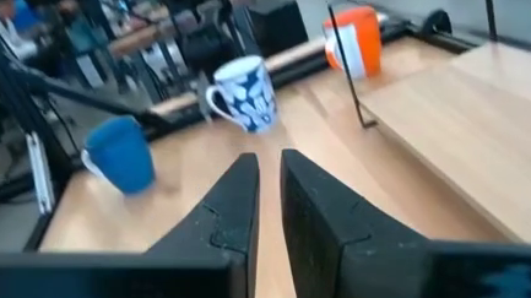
the on-screen vertical direction for getting the blue mug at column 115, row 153 to the handle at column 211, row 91 is up
direction to move the handle to reach the blue mug, left or right: left
